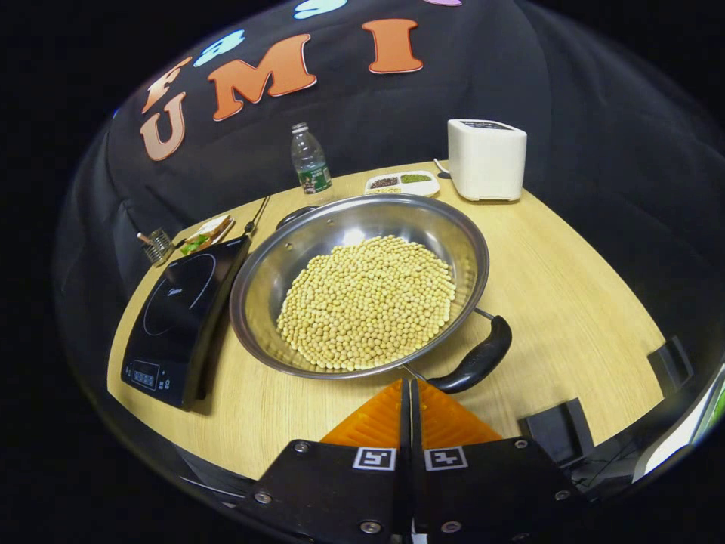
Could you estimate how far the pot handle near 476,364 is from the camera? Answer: ~13.2 centimeters
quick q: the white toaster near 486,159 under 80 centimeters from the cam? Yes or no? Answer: Yes
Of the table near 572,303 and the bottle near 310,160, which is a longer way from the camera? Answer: The bottle
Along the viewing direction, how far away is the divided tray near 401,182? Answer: ~52.4 centimeters
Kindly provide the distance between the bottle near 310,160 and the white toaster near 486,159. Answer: ~31.8 centimeters
